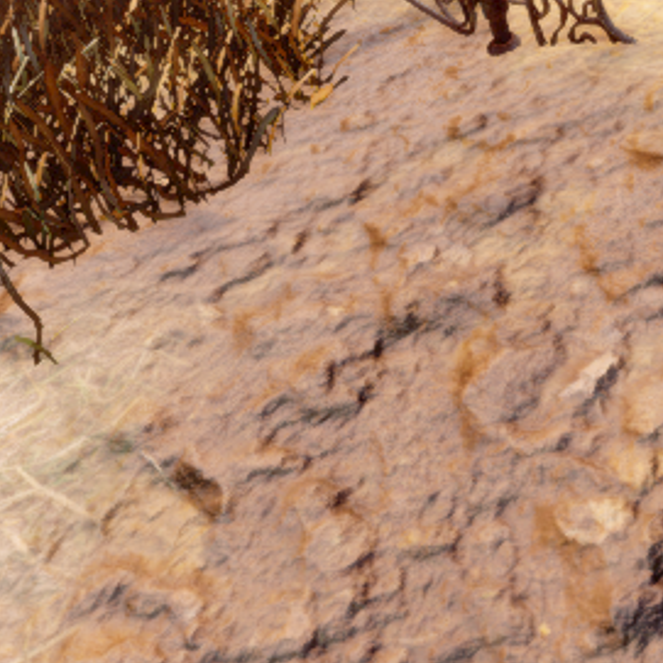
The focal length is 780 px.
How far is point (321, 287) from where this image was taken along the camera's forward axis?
2109 millimetres

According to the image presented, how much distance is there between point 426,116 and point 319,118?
20.5 inches

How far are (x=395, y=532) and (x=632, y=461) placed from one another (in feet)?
1.45

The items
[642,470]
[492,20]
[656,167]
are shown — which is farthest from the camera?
[492,20]

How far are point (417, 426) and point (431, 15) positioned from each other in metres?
2.64

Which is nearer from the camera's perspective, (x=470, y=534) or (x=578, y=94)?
(x=470, y=534)

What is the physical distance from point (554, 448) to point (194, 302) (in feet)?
3.81

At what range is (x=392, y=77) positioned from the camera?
338cm

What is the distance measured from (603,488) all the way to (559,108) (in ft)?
4.95

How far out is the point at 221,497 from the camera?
5.33 ft

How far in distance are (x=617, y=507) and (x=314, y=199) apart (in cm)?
154

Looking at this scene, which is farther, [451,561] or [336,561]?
[336,561]

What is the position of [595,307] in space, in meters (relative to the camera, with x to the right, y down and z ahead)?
(0.57, -0.05, 1.65)

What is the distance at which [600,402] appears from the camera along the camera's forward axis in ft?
4.78

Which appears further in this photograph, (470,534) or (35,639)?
(35,639)

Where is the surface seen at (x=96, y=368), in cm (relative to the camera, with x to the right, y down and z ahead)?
(-61, 10, 207)

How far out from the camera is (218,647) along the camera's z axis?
1.36 metres

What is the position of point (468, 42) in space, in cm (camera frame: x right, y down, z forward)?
(61, -126, 345)

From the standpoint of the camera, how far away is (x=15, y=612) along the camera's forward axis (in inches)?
60.0

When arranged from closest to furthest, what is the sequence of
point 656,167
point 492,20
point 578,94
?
point 656,167 → point 578,94 → point 492,20

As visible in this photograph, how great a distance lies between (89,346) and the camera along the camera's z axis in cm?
215

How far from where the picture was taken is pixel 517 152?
233 cm

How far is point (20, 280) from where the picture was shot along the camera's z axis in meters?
2.47
